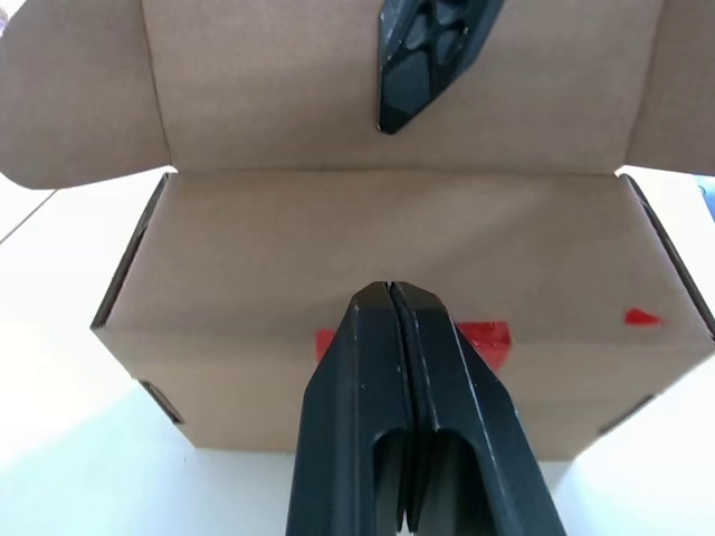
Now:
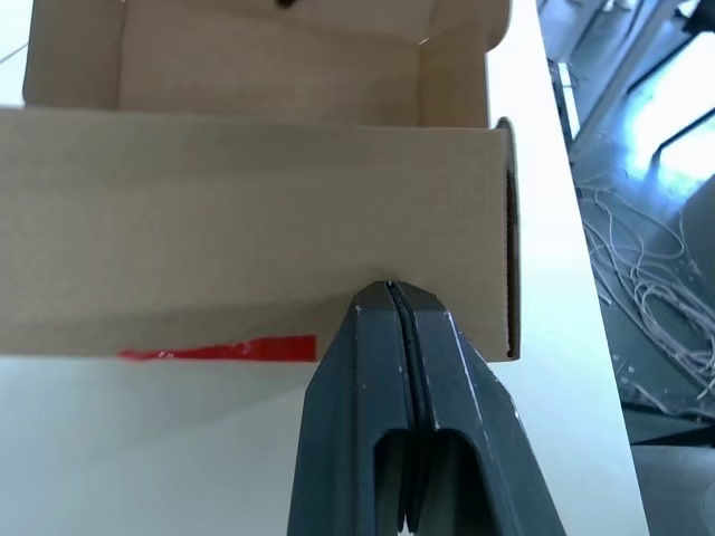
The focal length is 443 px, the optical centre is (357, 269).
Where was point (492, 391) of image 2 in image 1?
on the gripper
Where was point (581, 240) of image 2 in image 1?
out of view
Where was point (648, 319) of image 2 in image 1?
out of view
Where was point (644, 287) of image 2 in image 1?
out of view
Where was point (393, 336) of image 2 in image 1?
on the gripper
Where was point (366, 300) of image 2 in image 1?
on the gripper
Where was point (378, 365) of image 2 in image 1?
on the gripper
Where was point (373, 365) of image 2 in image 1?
on the gripper
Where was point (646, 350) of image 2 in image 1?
out of view
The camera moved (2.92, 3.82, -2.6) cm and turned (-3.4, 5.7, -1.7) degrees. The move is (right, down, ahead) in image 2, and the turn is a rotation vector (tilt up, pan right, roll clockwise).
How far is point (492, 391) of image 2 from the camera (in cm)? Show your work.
Match in image 1: it moves with the camera, so can't triangulate
Depth ≈ 6.4 cm
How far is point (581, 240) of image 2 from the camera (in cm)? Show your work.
Match in image 1: out of view, so can't triangulate
Depth ≈ 26.5 cm
